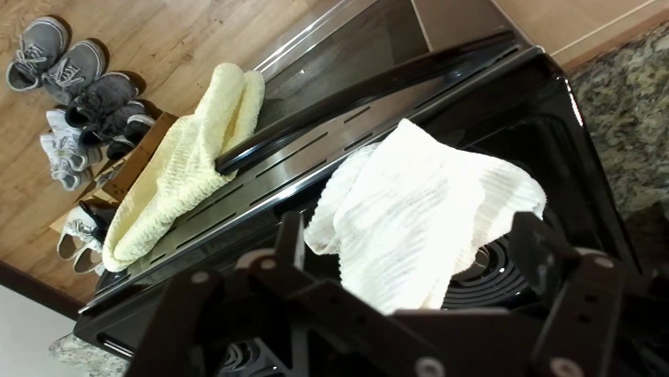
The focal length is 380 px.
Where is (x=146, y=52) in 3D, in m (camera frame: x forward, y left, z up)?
(1.261, 0.625, 0.448)

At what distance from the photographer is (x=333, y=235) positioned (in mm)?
411

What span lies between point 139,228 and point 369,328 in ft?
1.754

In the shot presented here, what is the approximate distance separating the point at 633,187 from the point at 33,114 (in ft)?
5.770

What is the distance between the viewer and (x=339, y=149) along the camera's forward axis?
436 mm

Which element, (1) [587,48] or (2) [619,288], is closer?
(2) [619,288]

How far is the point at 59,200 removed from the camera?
1.665m

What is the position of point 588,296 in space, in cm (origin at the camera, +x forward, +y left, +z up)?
(9.2, -6.0, -2.6)

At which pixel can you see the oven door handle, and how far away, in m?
(366, 99), 0.403 m

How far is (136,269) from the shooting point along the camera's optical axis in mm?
568

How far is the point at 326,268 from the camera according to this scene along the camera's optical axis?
0.476 m

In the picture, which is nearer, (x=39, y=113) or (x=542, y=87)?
(x=542, y=87)

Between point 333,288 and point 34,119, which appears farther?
point 34,119

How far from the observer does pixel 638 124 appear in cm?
39.2

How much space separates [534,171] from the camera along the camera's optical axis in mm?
366

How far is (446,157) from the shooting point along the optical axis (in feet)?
1.066

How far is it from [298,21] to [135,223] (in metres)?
0.852

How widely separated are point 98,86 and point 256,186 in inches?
44.53
